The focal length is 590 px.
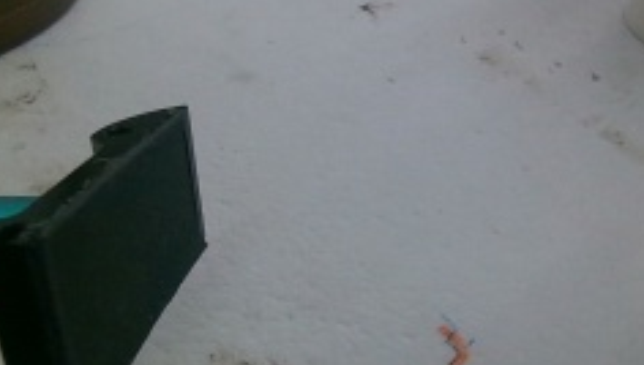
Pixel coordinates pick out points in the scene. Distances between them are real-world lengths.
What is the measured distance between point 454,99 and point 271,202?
71 mm

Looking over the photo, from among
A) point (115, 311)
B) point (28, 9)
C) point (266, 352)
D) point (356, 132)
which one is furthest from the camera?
point (28, 9)

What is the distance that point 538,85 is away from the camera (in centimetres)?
19.4

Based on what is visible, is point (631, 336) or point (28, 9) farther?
point (28, 9)

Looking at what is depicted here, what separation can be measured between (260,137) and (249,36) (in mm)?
50

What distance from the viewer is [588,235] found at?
0.152m

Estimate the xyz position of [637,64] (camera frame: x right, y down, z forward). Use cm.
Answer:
(11.8, -4.4, 20.4)

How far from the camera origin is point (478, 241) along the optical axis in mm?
151

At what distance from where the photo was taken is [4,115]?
17.8 centimetres

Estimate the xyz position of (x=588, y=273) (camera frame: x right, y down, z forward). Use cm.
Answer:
(6.7, 2.3, 14.4)

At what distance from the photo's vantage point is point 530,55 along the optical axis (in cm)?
20.5

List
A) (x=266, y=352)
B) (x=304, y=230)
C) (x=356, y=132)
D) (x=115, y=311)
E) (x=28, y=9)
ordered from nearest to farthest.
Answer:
(x=115, y=311), (x=266, y=352), (x=304, y=230), (x=356, y=132), (x=28, y=9)

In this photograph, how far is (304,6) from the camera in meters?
0.222

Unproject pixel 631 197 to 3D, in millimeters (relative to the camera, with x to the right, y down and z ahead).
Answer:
(89, 5, 161)

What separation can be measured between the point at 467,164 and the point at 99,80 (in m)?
0.115

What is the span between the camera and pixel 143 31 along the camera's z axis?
207 mm

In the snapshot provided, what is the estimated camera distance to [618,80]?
0.197 metres

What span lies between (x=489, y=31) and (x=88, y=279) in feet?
0.595

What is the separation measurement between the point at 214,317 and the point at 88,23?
0.405ft

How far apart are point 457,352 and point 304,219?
0.165ft

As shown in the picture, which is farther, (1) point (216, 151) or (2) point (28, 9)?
(2) point (28, 9)

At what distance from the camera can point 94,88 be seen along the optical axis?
187 millimetres

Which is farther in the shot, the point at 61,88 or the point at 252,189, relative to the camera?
the point at 61,88
